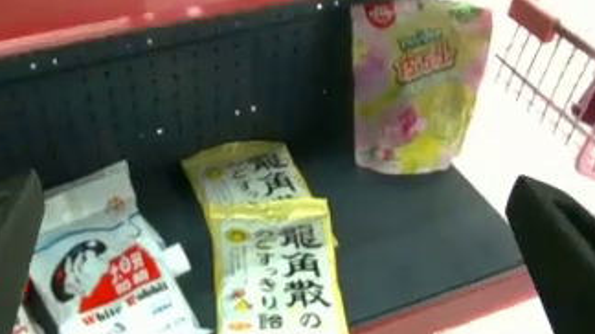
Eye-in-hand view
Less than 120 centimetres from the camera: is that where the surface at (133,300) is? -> Yes
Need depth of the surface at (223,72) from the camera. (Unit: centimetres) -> 69.8
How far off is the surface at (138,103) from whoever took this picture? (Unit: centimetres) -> 67.1
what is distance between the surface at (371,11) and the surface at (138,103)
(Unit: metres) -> 0.279
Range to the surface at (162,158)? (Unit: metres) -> 0.737
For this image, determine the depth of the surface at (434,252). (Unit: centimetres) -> 68.6
